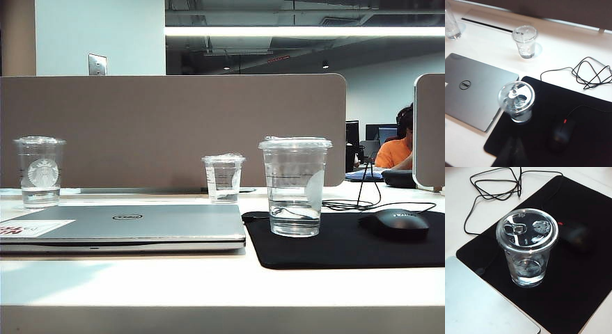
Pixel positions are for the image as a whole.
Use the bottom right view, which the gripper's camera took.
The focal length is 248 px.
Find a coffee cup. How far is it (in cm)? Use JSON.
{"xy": [527, 247], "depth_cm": 35.9}
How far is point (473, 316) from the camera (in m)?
0.41
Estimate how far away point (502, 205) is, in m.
0.60
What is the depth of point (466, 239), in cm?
53.8
